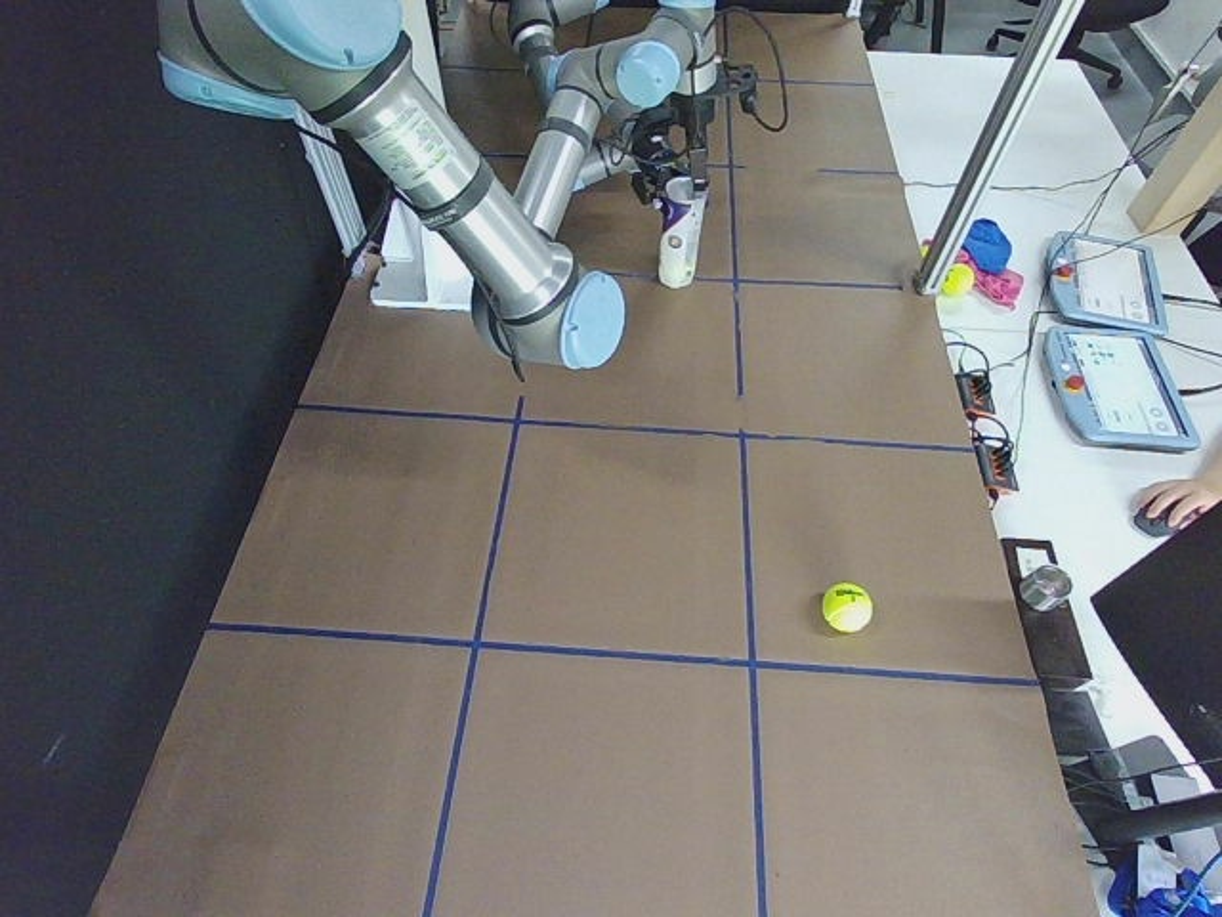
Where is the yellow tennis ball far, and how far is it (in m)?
(846, 606), 0.999 m
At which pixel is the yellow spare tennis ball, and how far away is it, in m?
(957, 281), 1.551 m
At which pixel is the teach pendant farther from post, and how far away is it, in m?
(1116, 390), 1.419 m
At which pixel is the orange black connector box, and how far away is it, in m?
(974, 386), 1.380 m
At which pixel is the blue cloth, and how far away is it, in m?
(986, 241), 1.666 m
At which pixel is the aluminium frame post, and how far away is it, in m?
(1041, 42), 1.030 m
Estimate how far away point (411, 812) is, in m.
0.897
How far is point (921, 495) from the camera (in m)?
1.163
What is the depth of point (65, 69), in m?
0.773
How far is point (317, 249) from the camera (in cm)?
148.1
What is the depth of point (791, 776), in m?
0.921
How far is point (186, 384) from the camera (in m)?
1.072
